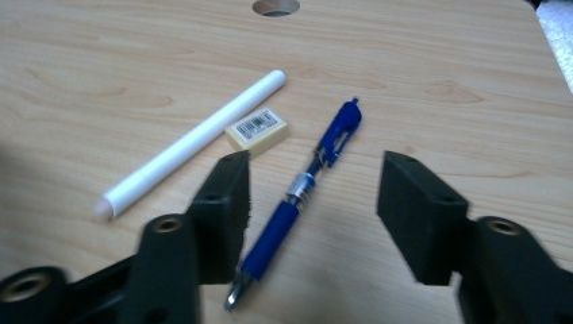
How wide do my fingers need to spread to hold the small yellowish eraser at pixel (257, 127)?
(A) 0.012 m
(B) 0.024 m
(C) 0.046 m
B

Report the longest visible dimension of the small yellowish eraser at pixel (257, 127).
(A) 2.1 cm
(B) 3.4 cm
B

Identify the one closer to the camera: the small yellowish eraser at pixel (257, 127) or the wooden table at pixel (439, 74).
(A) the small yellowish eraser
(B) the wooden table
A

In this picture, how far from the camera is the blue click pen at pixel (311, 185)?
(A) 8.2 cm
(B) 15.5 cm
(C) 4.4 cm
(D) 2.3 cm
B

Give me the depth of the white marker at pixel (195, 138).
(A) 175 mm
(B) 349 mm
A

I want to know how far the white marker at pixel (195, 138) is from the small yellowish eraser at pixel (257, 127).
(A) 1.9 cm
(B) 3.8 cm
B

